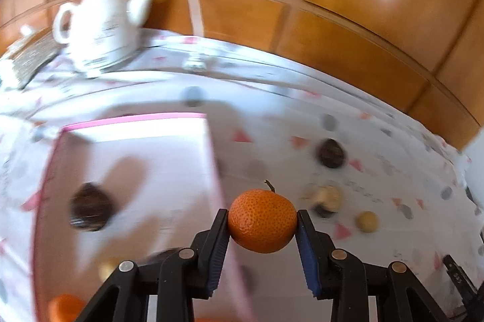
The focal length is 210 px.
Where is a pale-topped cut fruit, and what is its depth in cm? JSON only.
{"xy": [327, 200], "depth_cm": 21.5}
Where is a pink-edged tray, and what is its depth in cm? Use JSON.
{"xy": [207, 145], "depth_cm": 20.0}
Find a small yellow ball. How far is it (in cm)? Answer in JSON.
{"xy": [366, 221], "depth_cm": 21.8}
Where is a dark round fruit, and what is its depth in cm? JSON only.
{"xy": [91, 206], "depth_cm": 12.6}
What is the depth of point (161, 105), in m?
0.25
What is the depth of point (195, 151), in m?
0.22
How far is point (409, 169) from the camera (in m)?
0.33
